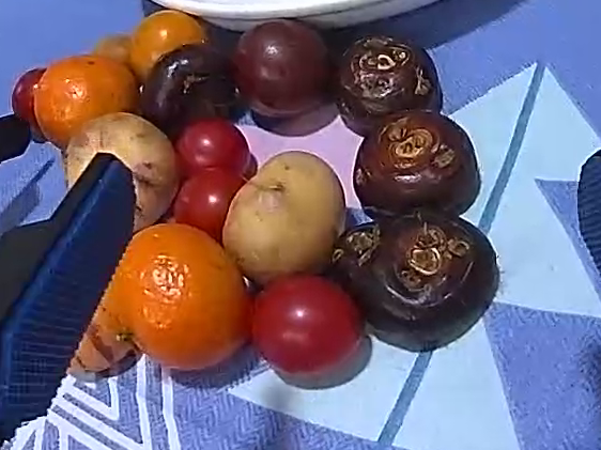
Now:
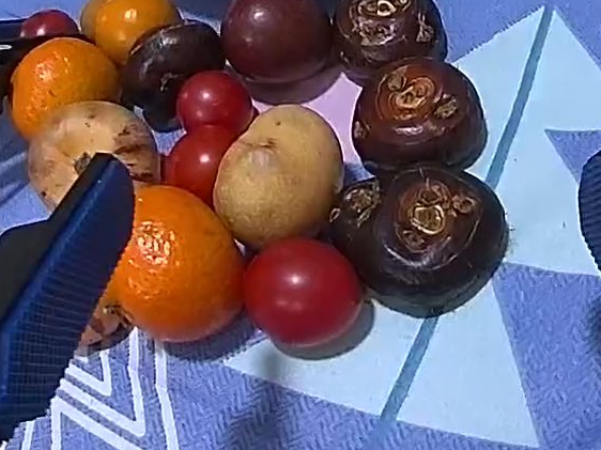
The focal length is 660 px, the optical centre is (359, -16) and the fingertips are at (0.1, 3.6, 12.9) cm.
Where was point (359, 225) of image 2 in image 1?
[360, 265]
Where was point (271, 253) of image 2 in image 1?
[276, 288]
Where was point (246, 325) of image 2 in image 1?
[251, 355]
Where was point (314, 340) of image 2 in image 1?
[315, 370]
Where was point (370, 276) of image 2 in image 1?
[370, 312]
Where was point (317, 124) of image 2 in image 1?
[321, 170]
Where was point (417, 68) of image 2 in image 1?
[416, 120]
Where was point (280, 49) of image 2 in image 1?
[289, 83]
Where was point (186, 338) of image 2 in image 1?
[193, 366]
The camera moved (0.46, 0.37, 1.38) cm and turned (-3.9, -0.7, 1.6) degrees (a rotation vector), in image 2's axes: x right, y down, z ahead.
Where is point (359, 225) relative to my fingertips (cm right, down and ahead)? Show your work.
In image 1: (360, 265)
Lens distortion: large, but it has little effect on this depth
Corrected for the turn = (360, 265) rotated by (3.9, 0.7, -1.6) degrees = (375, 213)
Parallax in x = 375 - 359 = 16 px
Pixels from centre = 375 - 359 = 16 px
Depth = (focal length × move right - pixels from centre × move ahead) / parallax = (660 × 0.46 - 16 × 1.38) / 16 = (303.6 - 22.08) / 16 = 281.52 / 16 = 17.6 cm
Right of the camera ≈ 0.0 cm
Down from the camera ≈ 6.7 cm
Offset = (right, down, depth) - fingertips = (0.0, 6.7, 17.6) - (0.1, 3.6, 12.9) = (-0.1, 3.1, 4.7) cm
Between the fingers? no
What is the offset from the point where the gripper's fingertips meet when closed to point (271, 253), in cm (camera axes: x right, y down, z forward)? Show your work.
In image 1: (276, 288)
Lens distortion: large, but it has little effect on this depth
Corrected for the turn = (276, 288) rotated by (3.9, 0.7, -1.6) degrees = (294, 237)
Parallax in x = 294 - 271 = 23 px
Pixels from centre = 294 - 359 = -65 px
Depth = (focal length × move right - pixels from centre × move ahead) / parallax = (660 × 0.46 - (-65) × 1.38) / 23 = (303.6 - (-89.7)) / 23 = 393.3 / 23 = 17.1 cm
Right of the camera ≈ -2.5 cm
Down from the camera ≈ 7.5 cm
Offset = (right, down, depth) - fingertips = (-2.5, 7.5, 17.1) - (0.1, 3.6, 12.9) = (-2.6, 3.9, 4.2) cm
Between the fingers? no
